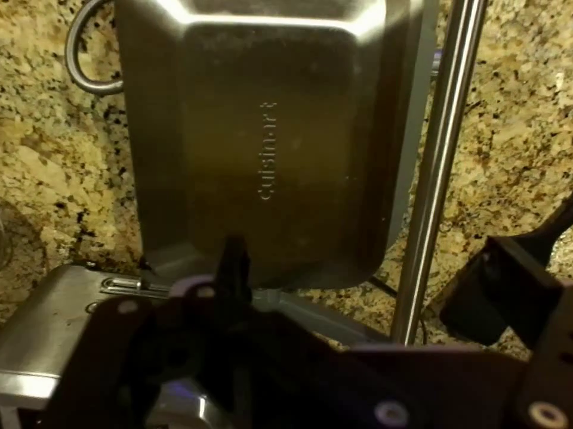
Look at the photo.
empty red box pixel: No empty red box visible.
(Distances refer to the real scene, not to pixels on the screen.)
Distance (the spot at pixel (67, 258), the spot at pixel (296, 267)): 0.34 m.
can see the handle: Yes.
